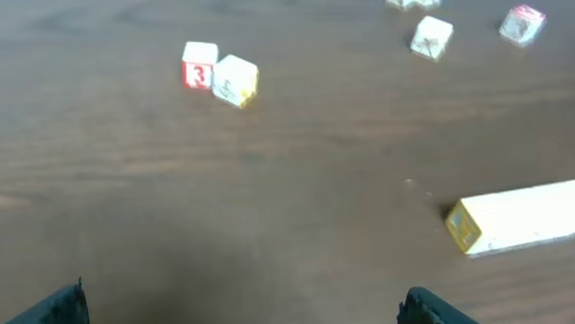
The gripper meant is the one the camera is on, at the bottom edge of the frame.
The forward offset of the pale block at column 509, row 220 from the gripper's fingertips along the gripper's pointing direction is 17.0 cm.
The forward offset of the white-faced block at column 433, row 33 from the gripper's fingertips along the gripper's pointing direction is 38.9 cm.
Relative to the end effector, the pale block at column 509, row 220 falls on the right.
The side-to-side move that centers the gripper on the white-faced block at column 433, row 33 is 19.7 cm to the right.
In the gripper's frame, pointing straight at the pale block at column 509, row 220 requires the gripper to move down.
